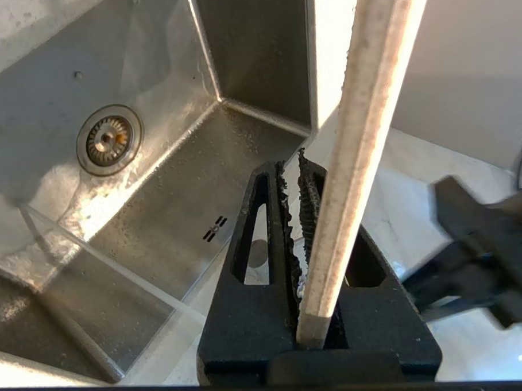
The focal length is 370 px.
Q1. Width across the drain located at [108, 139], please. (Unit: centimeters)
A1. 11.3 cm.

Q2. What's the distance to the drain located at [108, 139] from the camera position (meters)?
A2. 0.565 m.

